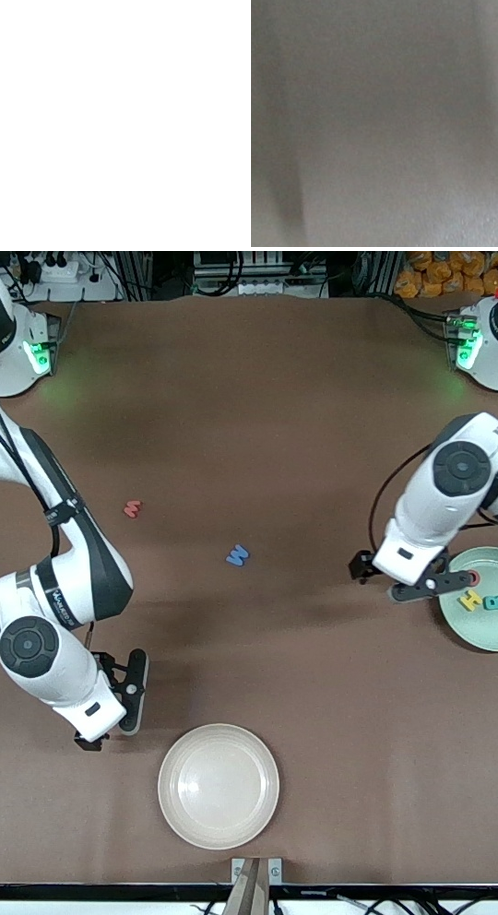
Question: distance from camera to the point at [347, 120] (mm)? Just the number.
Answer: 184

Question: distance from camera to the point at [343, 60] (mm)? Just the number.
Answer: 182

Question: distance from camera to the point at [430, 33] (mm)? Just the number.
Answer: 177

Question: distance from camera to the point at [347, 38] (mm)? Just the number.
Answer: 181

